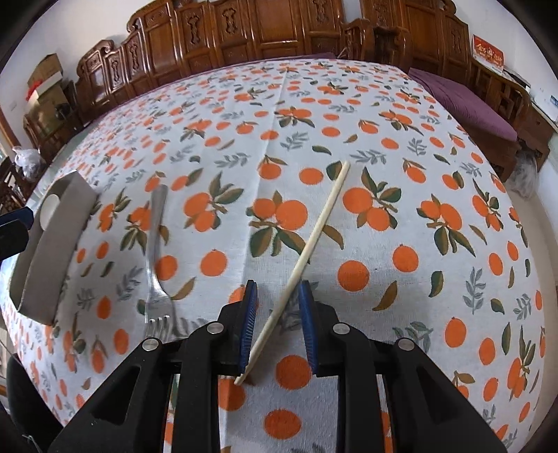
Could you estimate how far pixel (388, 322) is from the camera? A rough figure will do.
About 4 inches

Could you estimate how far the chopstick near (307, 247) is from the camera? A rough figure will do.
About 6 inches

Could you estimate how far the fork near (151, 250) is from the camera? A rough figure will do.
About 6 inches

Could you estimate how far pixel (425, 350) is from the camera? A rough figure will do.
About 4 inches

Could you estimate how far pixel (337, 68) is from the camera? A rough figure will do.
About 14 inches

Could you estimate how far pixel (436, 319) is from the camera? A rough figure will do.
About 4 inches

